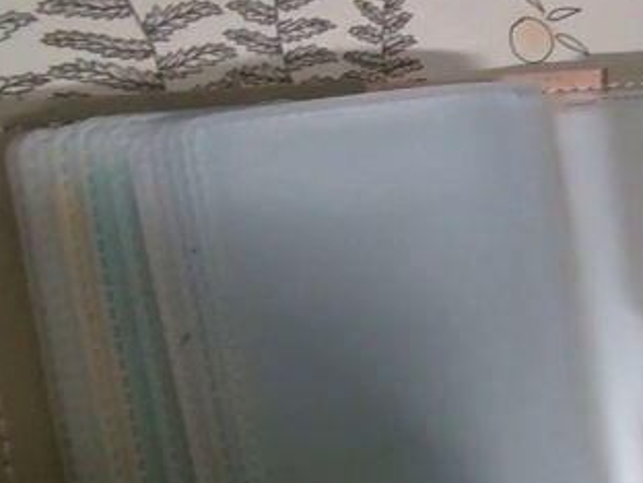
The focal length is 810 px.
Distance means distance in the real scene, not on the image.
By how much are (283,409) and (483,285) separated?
0.03 meters

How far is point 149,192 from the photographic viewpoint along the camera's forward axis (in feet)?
0.32

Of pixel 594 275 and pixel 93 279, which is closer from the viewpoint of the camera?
pixel 93 279

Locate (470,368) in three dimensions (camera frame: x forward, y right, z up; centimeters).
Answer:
(10.8, 2.1, -1.7)

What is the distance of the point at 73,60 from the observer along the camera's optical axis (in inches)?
4.42

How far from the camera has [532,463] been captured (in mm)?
111

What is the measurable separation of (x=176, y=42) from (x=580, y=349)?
0.248ft

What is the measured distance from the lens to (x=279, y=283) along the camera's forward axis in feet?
0.33

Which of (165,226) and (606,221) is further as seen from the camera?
(606,221)

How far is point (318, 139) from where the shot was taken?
104mm

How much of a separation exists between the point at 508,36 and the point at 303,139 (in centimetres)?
4.9

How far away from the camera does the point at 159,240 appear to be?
0.323ft

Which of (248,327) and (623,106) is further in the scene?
(623,106)

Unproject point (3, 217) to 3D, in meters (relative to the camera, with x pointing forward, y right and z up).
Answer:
(0.104, -0.039, 0.003)

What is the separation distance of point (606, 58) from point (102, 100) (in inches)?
3.34

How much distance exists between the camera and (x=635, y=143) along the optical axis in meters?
0.13

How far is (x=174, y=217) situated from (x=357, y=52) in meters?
0.04

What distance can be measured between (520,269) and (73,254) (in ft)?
0.20

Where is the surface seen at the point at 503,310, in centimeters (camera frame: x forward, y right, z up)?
(11.1, 2.6, -1.0)

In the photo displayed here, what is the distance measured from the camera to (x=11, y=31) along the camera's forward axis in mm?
110

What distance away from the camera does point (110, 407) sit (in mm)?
99
